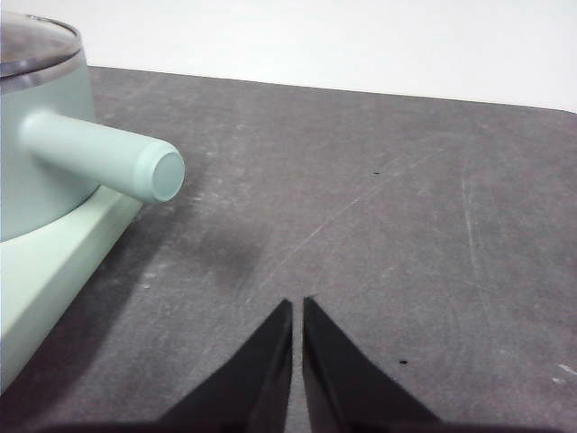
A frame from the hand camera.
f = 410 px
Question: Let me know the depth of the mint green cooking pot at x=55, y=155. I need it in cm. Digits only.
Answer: 20.7

